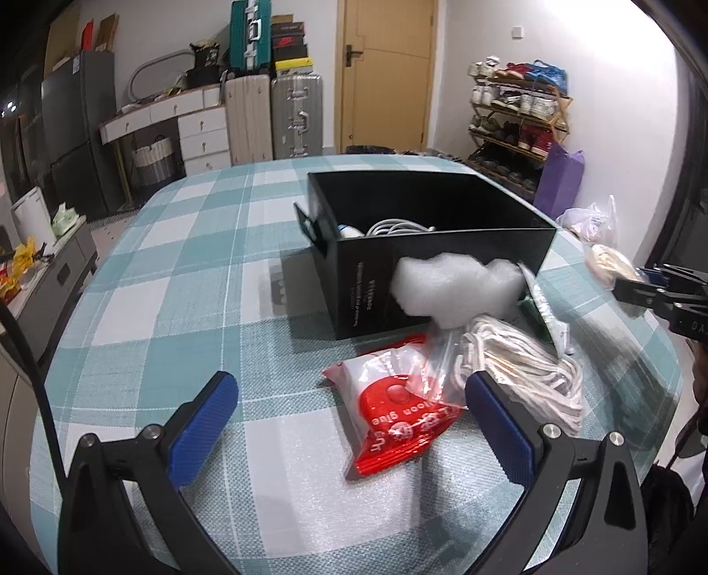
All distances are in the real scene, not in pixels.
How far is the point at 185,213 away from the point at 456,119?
7.920ft

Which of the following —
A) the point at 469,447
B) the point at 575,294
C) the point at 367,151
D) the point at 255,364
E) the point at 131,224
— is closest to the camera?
the point at 469,447

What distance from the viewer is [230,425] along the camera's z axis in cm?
12.5

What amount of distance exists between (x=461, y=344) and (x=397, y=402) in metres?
0.051

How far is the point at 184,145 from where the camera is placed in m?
1.375

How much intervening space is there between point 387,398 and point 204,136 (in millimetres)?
1960

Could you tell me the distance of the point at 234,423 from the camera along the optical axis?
0.414 ft

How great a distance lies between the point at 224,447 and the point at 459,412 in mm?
123

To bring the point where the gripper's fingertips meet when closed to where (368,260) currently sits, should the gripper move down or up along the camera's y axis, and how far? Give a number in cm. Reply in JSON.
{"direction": "up", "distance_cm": 5.2}

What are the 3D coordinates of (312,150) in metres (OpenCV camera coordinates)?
(-0.282, -1.006, 1.692)

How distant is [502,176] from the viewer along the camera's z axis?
1.359 m

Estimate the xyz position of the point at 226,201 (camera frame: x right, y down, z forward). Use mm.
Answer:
(-183, -136, 349)

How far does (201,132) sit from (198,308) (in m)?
1.830

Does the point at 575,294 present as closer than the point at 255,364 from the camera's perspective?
No

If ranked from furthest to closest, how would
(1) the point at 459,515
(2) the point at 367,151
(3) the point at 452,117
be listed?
(3) the point at 452,117 → (2) the point at 367,151 → (1) the point at 459,515

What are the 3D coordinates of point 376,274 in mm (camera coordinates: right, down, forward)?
(13, -11, 145)

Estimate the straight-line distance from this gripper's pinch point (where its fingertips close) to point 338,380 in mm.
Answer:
16

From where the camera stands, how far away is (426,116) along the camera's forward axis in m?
2.149

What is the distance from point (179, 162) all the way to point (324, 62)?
138.9cm

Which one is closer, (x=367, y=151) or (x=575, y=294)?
(x=575, y=294)

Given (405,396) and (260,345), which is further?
(260,345)

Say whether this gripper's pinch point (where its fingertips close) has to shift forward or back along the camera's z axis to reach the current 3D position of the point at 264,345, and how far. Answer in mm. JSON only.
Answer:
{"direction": "forward", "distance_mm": 38}

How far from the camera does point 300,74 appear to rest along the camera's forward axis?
4.378ft

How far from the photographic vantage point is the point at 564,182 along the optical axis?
38.14 inches

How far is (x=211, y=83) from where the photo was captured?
120.0 cm

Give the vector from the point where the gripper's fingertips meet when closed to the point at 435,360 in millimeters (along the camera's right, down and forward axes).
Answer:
(43, 0, 4)

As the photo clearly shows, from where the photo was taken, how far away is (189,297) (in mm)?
198
